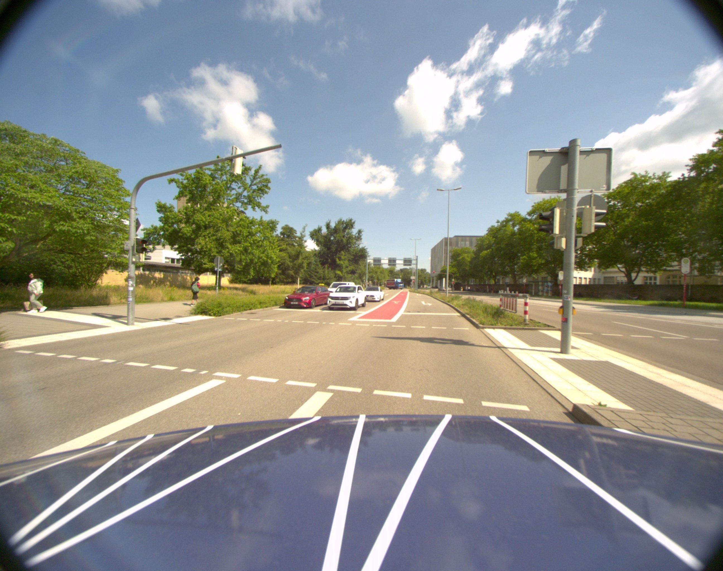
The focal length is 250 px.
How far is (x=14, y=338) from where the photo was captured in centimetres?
725

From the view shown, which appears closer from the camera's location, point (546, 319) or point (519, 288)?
point (546, 319)

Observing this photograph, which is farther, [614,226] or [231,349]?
[614,226]

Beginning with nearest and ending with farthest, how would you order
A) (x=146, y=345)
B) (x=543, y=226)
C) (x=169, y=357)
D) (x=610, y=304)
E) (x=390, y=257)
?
1. (x=543, y=226)
2. (x=169, y=357)
3. (x=146, y=345)
4. (x=610, y=304)
5. (x=390, y=257)

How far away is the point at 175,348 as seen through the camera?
6.71 metres

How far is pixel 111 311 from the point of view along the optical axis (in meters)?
12.3

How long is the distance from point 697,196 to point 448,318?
4015cm

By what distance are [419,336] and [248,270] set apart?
20791 mm

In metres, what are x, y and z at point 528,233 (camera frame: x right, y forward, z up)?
(30.05, 46.15, 10.00)

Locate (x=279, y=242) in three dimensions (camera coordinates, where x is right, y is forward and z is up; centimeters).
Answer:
(-1400, 4247, 769)

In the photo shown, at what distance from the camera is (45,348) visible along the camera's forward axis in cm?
660

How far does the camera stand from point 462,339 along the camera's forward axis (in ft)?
26.0

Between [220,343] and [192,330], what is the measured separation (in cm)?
288

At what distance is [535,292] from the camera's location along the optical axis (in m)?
51.0

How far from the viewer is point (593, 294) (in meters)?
40.1

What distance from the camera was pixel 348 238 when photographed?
2473 inches

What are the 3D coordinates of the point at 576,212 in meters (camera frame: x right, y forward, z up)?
(4.48, 5.32, 1.60)

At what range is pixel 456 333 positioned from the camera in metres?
8.87

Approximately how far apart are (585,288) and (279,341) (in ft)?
170

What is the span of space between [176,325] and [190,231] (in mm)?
16173

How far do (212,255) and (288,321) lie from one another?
15274mm

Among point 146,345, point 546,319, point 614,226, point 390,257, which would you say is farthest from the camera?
point 390,257

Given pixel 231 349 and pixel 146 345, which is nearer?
pixel 231 349
